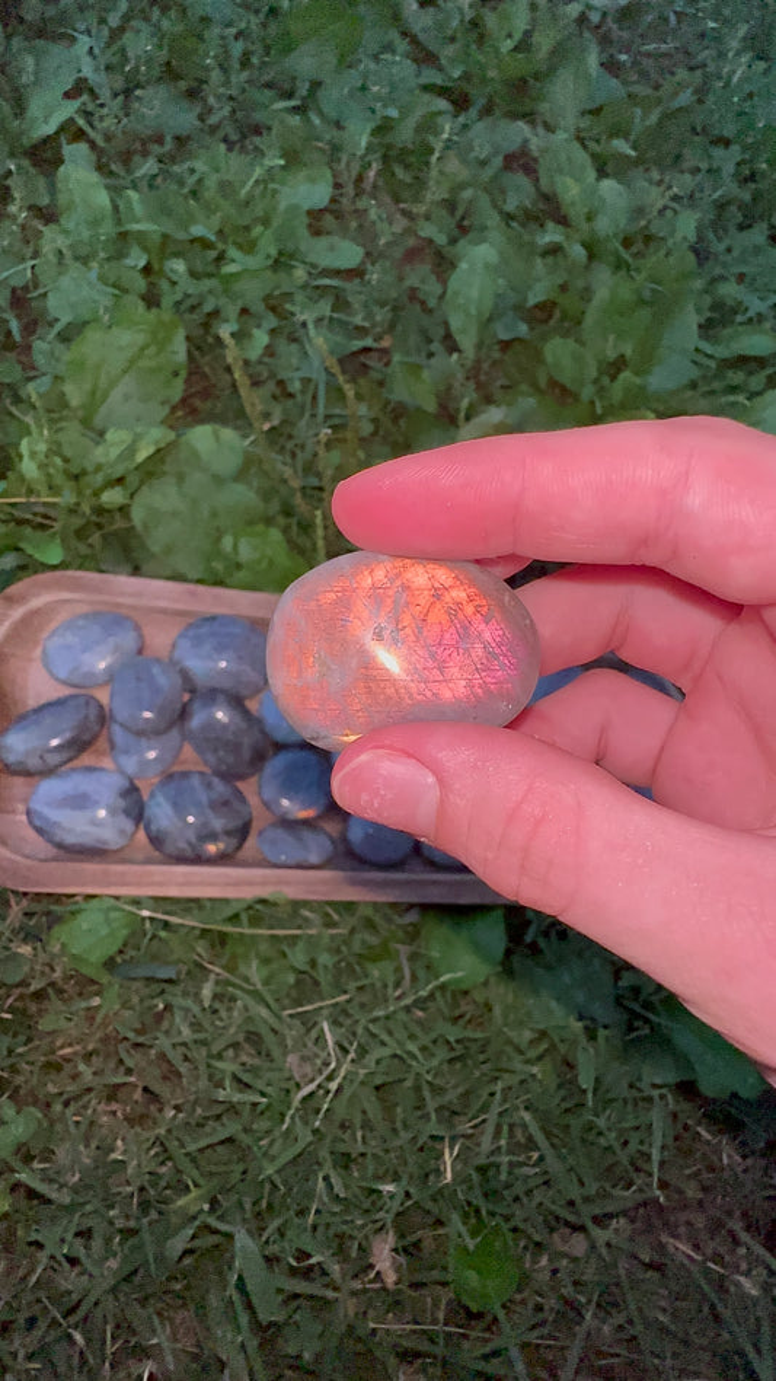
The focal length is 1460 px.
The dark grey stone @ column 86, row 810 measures 3.1 cm across.
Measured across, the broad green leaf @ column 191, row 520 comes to 4.7 cm.
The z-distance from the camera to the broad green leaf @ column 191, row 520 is 56.9 cm.
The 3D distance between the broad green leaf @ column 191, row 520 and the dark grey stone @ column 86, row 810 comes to 12.0 cm.
